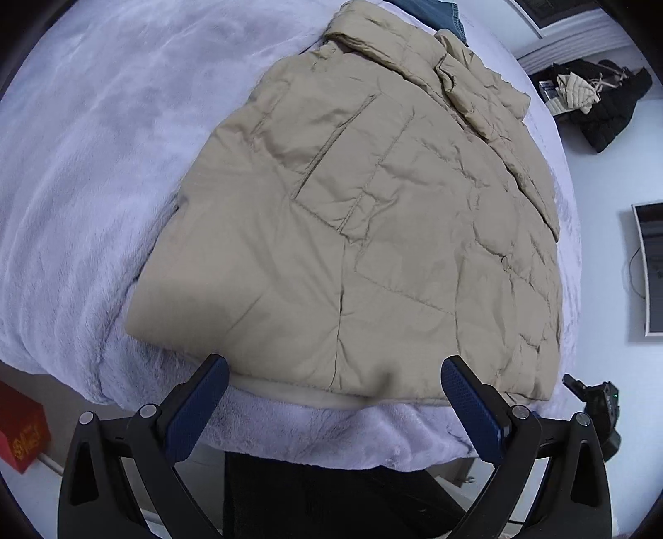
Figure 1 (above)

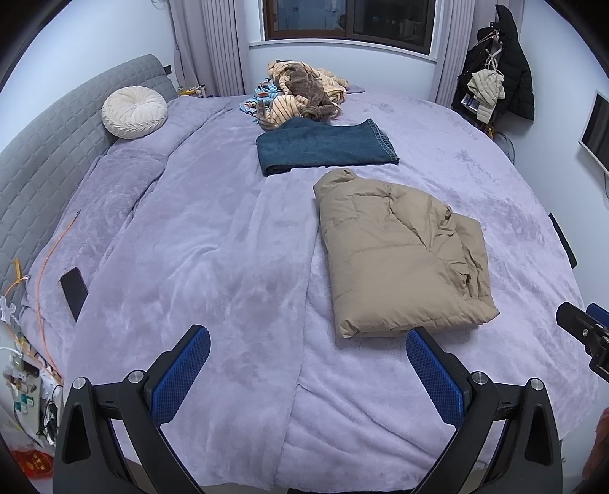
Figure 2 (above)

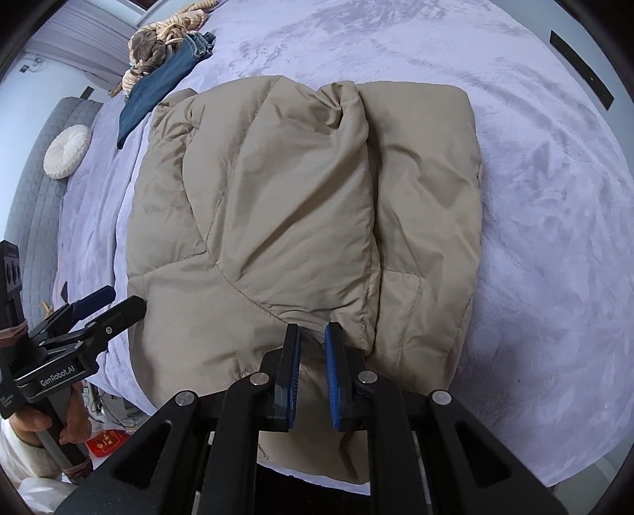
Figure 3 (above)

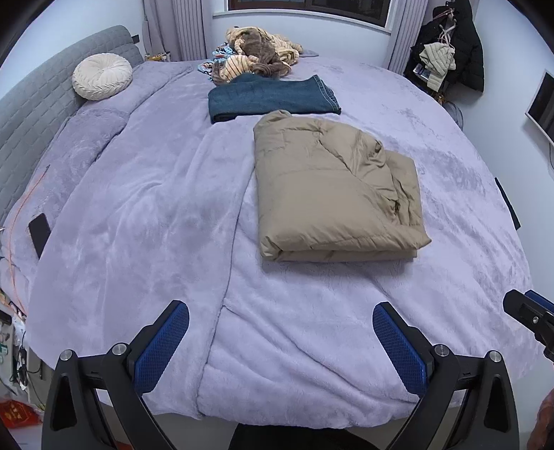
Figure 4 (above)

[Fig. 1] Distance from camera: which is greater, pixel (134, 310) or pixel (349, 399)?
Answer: Pixel (349, 399).
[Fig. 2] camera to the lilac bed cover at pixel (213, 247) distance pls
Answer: 18.3 in.
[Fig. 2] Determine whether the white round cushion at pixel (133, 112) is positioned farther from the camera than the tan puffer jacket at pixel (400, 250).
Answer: Yes.
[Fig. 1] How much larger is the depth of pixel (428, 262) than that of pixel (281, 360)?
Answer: 2.5 in.
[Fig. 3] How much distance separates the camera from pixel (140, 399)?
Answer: 11.4 in.
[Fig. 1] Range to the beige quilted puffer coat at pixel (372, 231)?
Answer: 7.2 in.
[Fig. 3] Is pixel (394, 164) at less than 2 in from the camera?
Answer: No.
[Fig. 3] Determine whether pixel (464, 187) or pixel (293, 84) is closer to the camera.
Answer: Pixel (464, 187).
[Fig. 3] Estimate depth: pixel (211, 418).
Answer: 2.4 in.
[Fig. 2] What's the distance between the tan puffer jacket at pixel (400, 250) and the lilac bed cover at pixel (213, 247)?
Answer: 14.2 in.
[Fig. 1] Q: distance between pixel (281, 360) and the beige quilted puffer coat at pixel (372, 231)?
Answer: 4.3 in.
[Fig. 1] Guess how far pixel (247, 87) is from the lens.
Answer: 5.8 in.
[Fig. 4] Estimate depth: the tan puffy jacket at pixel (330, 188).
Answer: 12.3 in.
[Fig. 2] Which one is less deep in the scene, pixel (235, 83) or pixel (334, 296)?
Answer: Pixel (334, 296).
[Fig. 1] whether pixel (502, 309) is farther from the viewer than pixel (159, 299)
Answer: Yes.
